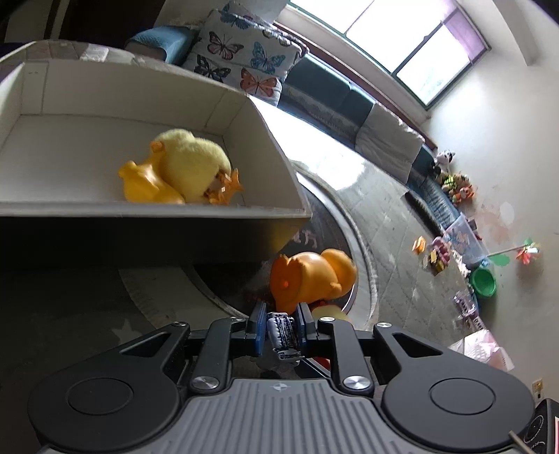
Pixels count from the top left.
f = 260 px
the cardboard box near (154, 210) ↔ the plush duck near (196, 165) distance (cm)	7.8
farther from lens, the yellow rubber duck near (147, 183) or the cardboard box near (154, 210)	yellow rubber duck
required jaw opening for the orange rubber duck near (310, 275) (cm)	4.2
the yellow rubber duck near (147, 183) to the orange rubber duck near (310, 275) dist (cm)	13.9
